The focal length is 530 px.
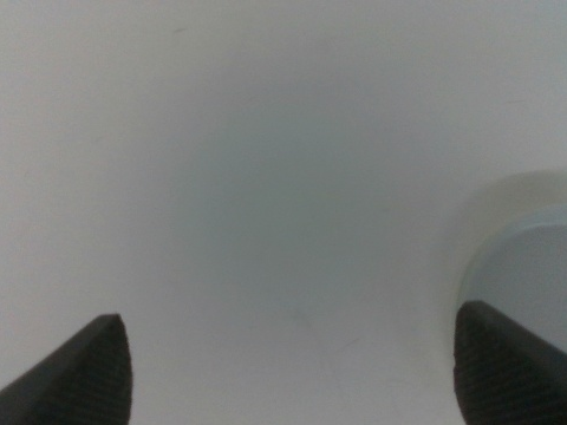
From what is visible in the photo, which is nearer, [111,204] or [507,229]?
[111,204]

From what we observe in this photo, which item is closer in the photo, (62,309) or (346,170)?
(62,309)

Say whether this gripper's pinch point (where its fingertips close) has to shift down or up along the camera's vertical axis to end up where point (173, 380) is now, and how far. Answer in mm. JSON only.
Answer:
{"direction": "down", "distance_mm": 82}

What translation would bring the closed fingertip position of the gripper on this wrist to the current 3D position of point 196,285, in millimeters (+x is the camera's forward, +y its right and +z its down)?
(250, -64, 21)

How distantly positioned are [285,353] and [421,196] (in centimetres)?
15.6

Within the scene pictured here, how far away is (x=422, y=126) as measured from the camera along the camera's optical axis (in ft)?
1.388

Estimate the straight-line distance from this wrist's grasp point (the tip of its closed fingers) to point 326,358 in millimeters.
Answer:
264

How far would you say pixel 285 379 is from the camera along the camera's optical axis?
0.364m

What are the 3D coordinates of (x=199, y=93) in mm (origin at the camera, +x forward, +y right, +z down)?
(404, -64, -90)

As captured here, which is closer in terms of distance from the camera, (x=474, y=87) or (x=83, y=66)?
(x=83, y=66)

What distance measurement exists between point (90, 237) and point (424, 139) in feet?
0.853

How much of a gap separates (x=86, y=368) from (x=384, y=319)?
311 millimetres

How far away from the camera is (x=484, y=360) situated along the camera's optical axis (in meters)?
0.103

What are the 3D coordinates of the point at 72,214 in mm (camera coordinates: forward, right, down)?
(370, -145, 1)

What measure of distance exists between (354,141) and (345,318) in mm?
135

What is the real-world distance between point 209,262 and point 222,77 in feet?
0.471

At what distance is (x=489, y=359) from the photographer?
10.1 cm

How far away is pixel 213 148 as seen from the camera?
0.395 meters

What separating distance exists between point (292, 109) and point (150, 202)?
0.128 metres

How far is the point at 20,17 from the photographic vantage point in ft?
1.311

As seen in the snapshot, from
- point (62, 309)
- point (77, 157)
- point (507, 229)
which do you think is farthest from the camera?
point (507, 229)

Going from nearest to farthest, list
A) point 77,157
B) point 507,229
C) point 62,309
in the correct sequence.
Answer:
point 62,309, point 77,157, point 507,229

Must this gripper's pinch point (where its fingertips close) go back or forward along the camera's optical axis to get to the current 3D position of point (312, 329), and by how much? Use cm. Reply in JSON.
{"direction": "forward", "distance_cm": 25.5}

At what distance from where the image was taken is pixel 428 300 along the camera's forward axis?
388 millimetres

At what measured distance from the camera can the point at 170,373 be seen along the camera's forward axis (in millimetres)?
353

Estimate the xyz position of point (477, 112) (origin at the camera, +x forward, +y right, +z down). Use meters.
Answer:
(0.433, 0.157, -0.081)

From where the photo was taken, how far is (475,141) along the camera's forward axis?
16.79 inches
